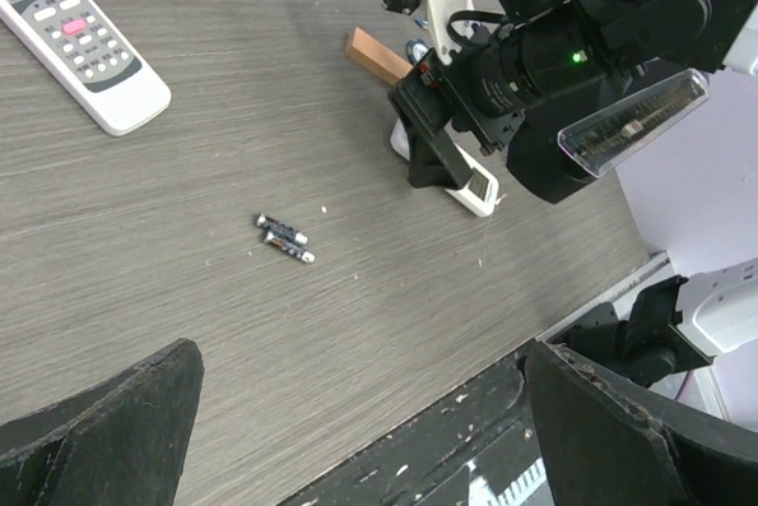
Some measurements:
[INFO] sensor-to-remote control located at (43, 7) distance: 35 cm
